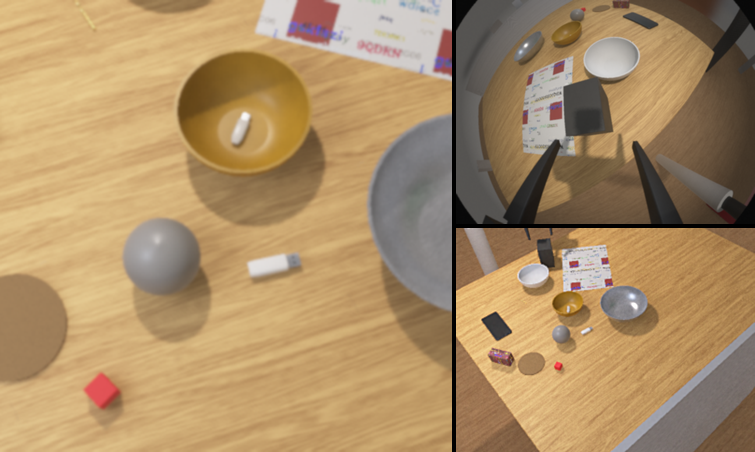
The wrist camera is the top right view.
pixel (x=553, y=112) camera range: 11 in
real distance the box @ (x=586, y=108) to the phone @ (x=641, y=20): 16 in
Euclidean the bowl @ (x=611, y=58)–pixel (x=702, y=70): 11 in
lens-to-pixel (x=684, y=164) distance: 34 in
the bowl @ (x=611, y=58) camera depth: 10 in
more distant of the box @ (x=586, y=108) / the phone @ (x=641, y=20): the phone
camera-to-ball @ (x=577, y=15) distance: 12 in
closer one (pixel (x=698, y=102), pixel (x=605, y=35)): pixel (x=605, y=35)
